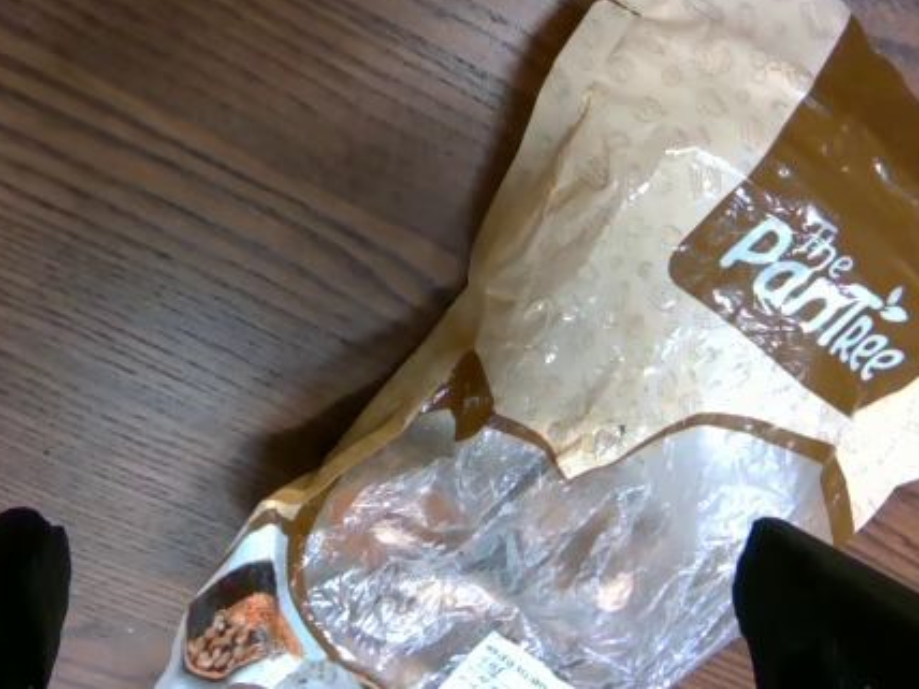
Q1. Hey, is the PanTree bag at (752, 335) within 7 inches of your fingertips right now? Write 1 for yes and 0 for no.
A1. 1

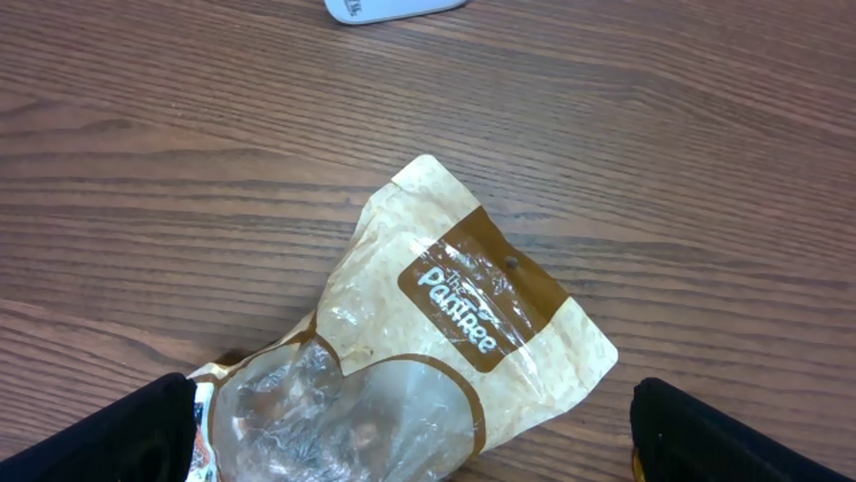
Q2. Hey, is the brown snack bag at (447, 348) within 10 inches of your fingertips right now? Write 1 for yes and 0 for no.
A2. 1

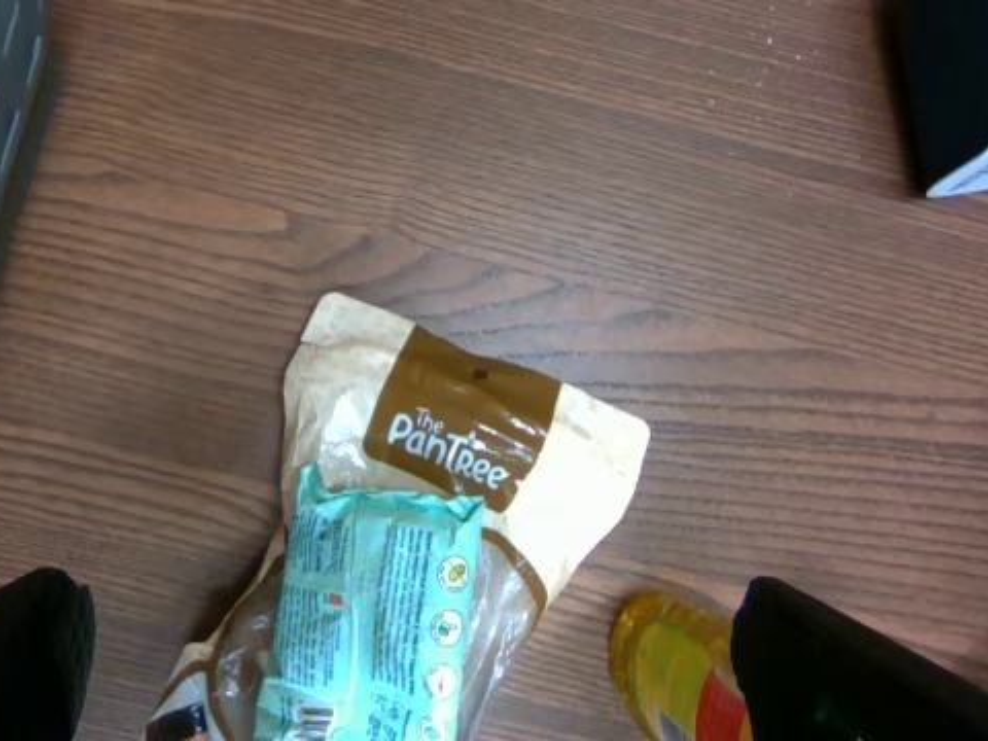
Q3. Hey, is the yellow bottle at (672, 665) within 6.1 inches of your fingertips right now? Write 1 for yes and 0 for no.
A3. 0

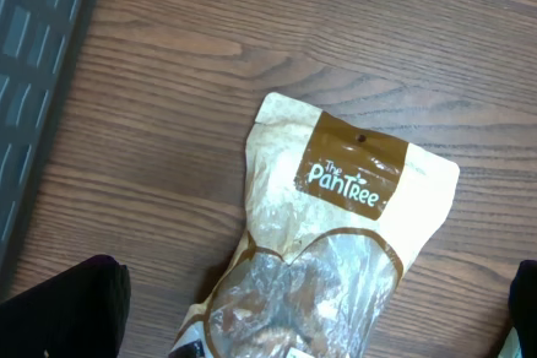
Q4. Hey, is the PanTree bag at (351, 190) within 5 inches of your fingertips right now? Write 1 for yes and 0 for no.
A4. 0

